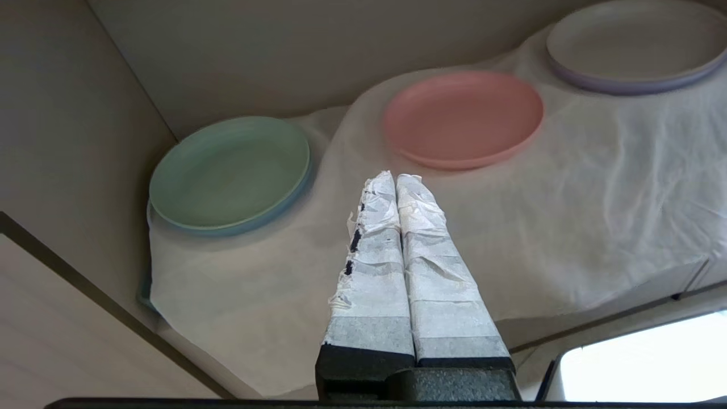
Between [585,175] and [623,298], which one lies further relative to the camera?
[623,298]

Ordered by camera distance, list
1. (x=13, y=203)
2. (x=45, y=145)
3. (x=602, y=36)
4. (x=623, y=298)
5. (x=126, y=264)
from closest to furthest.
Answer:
(x=13, y=203) → (x=45, y=145) → (x=126, y=264) → (x=602, y=36) → (x=623, y=298)

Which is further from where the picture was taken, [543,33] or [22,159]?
[543,33]

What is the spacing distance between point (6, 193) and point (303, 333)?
318 mm

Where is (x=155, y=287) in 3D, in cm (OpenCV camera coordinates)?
(-22.7, 8.4, 39.8)

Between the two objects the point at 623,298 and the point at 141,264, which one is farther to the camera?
the point at 623,298

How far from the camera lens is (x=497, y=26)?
62.9 centimetres

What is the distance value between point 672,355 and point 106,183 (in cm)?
70.9

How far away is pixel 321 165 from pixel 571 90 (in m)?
0.333

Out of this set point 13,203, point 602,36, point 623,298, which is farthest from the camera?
point 623,298

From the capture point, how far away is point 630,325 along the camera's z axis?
0.661 m

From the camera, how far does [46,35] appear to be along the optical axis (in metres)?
0.394

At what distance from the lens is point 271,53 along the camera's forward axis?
585 mm

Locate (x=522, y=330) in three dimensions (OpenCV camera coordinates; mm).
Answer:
(276, 211, 643)

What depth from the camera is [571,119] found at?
449 mm

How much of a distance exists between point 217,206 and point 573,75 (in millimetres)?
472

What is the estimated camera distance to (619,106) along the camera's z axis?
0.437 meters

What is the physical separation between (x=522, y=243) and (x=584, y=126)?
0.160m

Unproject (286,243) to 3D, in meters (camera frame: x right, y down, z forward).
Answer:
(-0.084, 0.037, 0.400)

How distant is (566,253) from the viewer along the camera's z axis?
0.466 metres

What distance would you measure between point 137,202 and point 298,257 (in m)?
0.234

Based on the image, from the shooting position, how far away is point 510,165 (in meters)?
0.423

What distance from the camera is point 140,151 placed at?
518mm
